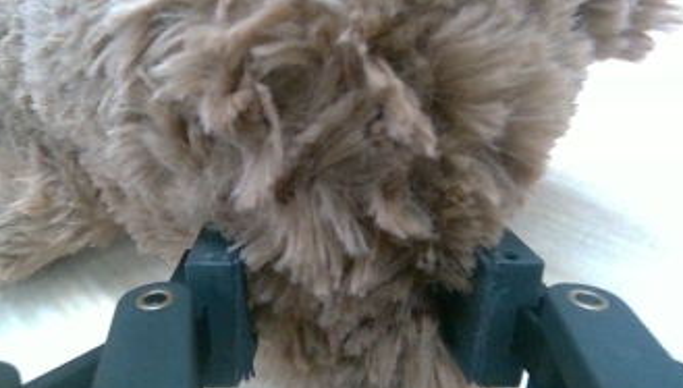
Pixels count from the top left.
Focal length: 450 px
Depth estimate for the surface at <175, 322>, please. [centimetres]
It's roughly 6.3 centimetres from the lens.

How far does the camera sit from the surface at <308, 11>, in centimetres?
The camera is 6.6 centimetres from the surface at <308, 11>.

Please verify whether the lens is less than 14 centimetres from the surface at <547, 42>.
Yes.

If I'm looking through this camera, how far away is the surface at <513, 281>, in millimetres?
Around 75 millimetres.

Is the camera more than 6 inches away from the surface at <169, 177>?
No.

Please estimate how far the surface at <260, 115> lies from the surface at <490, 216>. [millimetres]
Looks like 40 millimetres.

